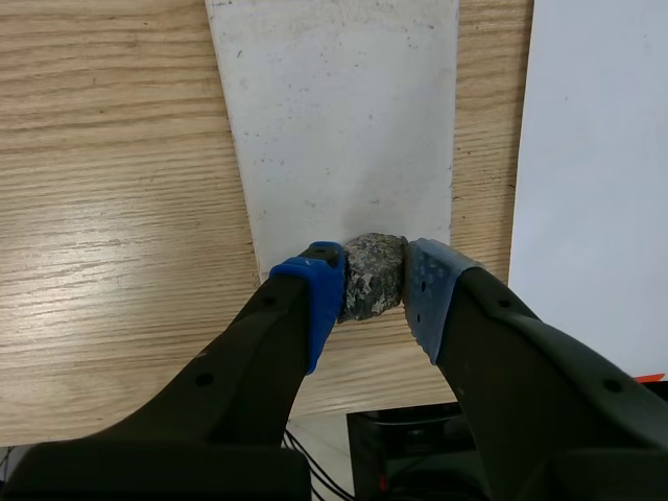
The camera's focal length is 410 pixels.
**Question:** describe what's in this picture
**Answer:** A black gripper with blue fingertips is holding a rough grey-brown lump over a white rectangular plate on a wooden surface.

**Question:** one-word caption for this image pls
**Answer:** Gripping

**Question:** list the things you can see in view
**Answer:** Gripper jaws with blue tips, a grey-brown rock-like lump, a white plate, a white sheet, a wood-grain tabletop, some dark cables and a black object at the bottom.

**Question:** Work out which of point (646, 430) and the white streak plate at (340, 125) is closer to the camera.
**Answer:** Point (646, 430) is closest.

